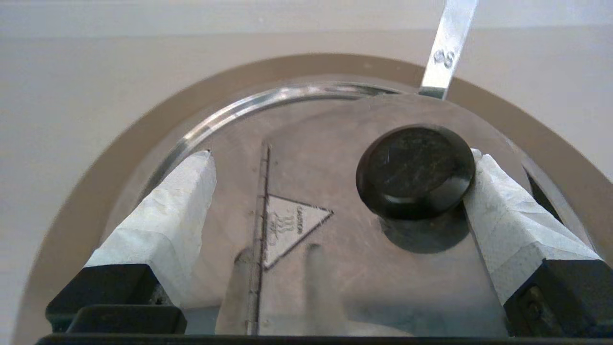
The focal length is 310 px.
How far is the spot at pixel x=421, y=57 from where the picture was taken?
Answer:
27.5 centimeters
